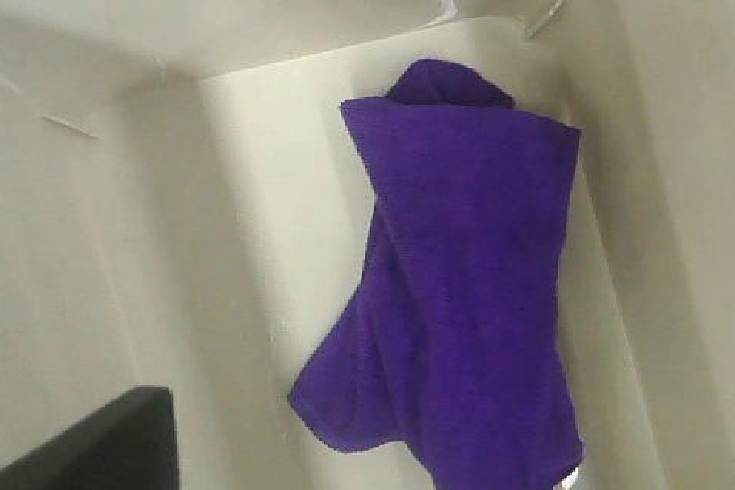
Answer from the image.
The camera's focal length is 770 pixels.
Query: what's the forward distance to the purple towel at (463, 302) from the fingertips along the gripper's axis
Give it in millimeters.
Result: 155 mm more.
